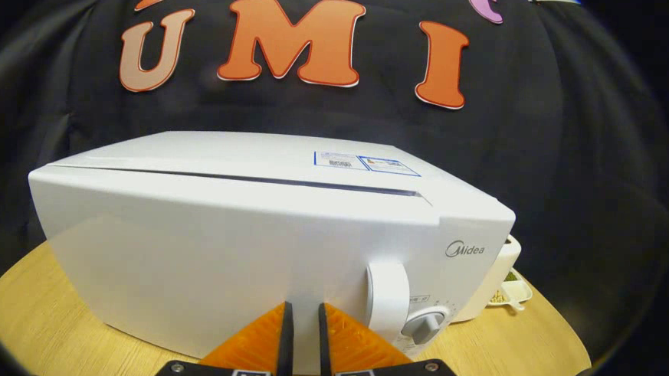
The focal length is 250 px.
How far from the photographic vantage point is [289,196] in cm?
12.7

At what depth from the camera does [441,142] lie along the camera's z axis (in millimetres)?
622

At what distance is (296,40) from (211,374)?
67.4 cm

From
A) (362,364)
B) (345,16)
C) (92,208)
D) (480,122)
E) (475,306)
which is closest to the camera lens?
(362,364)

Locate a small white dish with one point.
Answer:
(513, 292)

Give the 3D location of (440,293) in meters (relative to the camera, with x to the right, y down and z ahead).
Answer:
(0.078, 0.084, 0.153)

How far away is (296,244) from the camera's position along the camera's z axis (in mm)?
127

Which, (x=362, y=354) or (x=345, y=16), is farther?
(x=345, y=16)

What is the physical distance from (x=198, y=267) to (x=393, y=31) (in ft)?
2.276

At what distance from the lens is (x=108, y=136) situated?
0.551m

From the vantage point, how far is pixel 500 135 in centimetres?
62.0

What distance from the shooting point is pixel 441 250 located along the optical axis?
0.137 meters

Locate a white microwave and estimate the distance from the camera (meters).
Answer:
[237,240], 0.124 meters

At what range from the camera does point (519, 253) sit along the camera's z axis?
0.255 meters

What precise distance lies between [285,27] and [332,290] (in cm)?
65.1

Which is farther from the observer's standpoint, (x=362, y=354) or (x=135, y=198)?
(x=135, y=198)

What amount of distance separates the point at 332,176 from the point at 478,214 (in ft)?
0.314

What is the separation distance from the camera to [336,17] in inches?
19.45

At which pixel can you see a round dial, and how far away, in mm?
(426, 322), 155 mm

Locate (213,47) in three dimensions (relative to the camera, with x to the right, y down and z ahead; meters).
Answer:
(-0.297, -0.431, 0.498)

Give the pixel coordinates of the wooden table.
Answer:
(54, 346)
